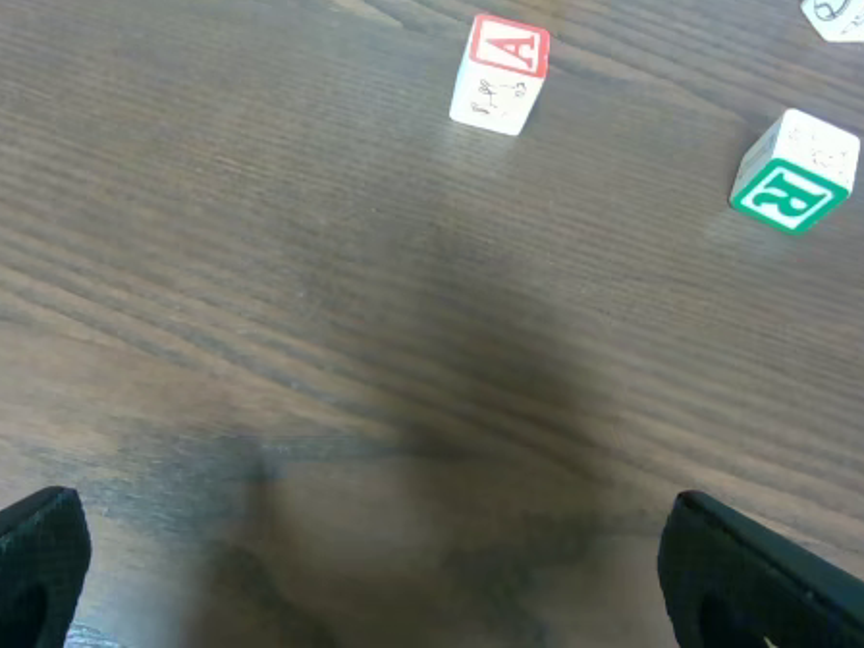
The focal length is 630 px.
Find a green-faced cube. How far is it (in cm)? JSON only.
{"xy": [799, 164], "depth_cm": 22.6}
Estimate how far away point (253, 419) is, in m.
0.19
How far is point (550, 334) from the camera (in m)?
0.21
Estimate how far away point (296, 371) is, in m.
0.20
